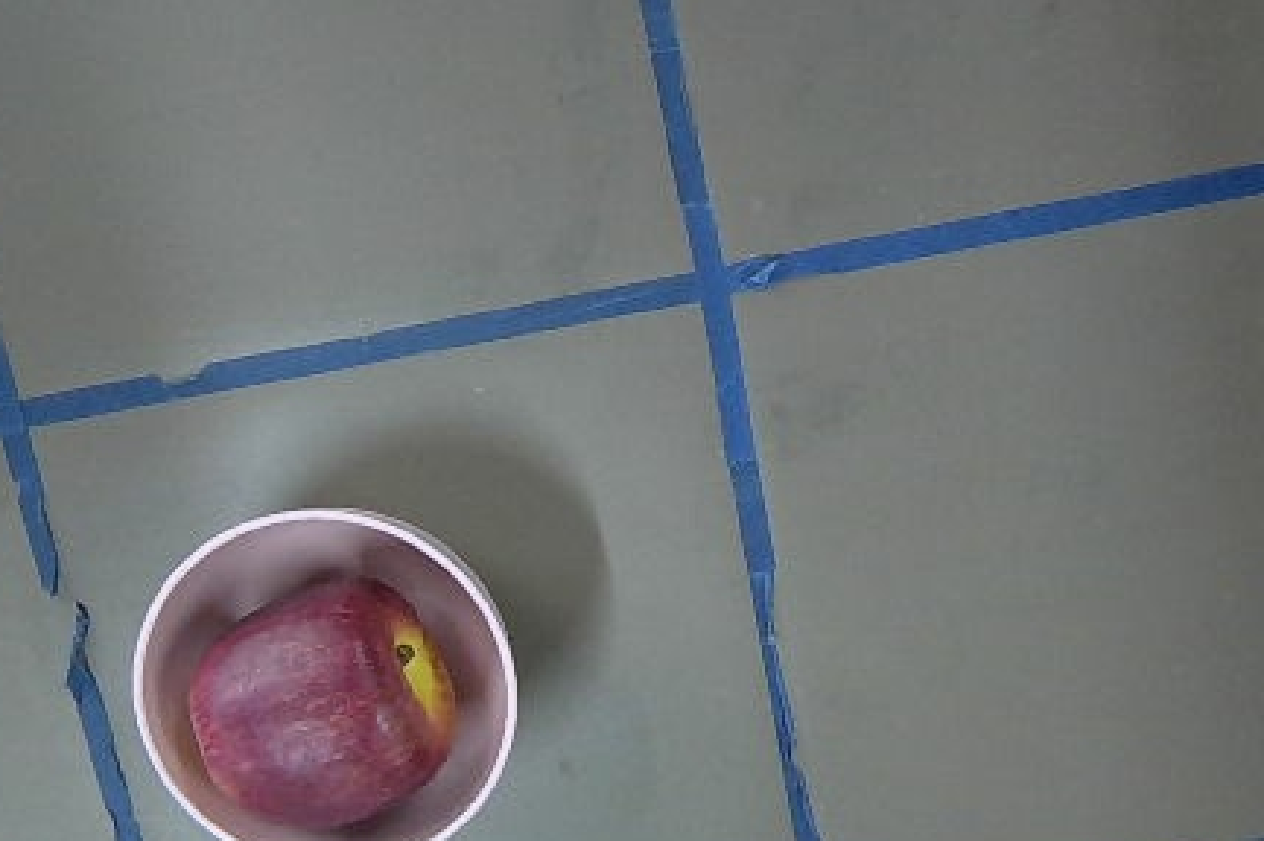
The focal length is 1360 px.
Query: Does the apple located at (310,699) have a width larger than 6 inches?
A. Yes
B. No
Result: B
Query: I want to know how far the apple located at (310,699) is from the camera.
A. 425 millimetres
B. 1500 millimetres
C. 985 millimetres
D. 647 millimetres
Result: A
